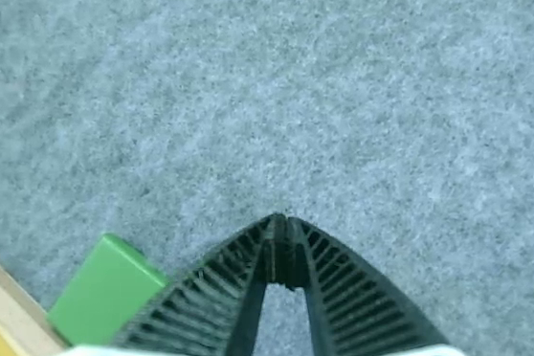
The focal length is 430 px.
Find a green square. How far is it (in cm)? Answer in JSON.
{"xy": [103, 291], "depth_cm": 14.9}
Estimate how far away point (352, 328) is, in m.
0.085
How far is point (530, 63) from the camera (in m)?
0.149
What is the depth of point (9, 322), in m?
0.157
